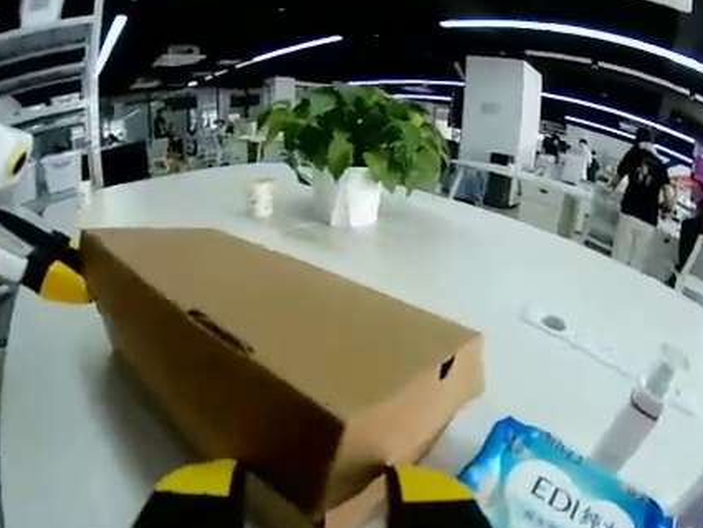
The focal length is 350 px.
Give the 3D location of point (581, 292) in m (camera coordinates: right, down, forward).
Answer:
(0.421, 0.038, 0.535)

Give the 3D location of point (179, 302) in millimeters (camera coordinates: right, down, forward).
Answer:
(-67, 14, 125)

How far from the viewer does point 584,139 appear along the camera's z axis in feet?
16.95

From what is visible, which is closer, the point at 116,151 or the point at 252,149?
the point at 116,151

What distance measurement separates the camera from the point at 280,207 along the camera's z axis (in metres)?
0.84

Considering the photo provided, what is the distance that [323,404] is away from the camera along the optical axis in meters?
0.08

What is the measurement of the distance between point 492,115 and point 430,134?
5.21 metres

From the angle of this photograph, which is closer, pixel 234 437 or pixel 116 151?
pixel 234 437

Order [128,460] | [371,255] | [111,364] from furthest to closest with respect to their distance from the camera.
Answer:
[371,255], [111,364], [128,460]

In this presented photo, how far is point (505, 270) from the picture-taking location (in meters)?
0.58

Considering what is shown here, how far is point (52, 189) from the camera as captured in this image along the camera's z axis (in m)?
1.46

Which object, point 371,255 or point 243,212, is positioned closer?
point 371,255

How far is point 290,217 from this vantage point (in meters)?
0.77

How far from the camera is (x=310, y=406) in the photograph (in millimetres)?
84

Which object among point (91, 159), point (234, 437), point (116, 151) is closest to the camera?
point (234, 437)

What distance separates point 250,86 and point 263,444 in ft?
23.81

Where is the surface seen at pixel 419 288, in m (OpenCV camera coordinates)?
(0.094, 0.033, 0.477)

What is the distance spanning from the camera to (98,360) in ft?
0.88

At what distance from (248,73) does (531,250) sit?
22.484 ft

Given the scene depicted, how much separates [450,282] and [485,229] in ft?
1.32

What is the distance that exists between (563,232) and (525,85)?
10.233 ft

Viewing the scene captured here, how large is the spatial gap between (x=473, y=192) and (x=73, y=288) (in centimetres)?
461.2

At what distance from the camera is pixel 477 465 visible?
0.17m
